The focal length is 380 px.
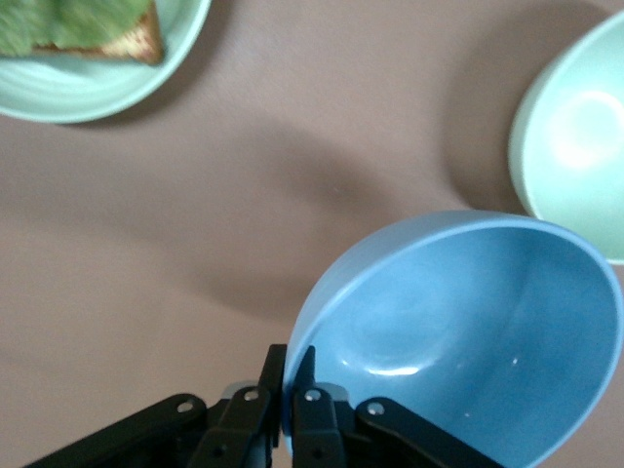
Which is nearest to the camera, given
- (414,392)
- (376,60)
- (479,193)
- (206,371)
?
(414,392)

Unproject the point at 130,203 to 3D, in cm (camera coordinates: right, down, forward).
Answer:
(-12.6, -2.4, 25.7)

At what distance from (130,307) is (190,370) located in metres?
0.069

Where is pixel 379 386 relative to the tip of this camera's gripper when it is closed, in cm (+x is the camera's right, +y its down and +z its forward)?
(4.2, 1.0, 2.0)

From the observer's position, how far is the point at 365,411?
109 millimetres

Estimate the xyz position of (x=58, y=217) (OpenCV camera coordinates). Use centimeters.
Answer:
(-17.8, -1.4, 26.0)

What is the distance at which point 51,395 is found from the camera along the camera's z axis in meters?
0.306

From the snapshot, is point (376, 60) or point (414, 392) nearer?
point (414, 392)

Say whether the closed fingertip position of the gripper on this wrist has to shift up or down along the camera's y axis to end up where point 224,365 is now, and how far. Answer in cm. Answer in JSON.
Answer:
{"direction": "down", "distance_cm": 3.8}

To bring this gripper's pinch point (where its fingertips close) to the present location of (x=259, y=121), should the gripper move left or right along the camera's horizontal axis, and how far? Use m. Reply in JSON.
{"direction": "left", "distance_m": 0.025}

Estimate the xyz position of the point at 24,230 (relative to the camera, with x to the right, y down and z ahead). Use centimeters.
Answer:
(-20.4, -0.5, 26.3)

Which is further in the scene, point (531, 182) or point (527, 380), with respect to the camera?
point (531, 182)

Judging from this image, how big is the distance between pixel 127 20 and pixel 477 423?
0.263 meters

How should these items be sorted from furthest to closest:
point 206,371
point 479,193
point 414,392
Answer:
1. point 206,371
2. point 479,193
3. point 414,392

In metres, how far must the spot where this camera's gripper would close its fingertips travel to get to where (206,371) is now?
0.161

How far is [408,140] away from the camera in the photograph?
9.70 inches

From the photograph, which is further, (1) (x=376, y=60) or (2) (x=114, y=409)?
(2) (x=114, y=409)

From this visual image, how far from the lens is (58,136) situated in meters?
0.243

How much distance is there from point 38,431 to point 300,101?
1.131 ft

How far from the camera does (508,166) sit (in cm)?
25.2

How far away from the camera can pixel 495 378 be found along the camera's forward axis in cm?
17.1

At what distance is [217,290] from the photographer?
27.6 centimetres

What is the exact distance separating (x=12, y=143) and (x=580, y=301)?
32.5 cm

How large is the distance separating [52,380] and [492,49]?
40.1cm

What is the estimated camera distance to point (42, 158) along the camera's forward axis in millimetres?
247

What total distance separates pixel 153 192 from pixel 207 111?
6.6 cm

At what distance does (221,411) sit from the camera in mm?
115
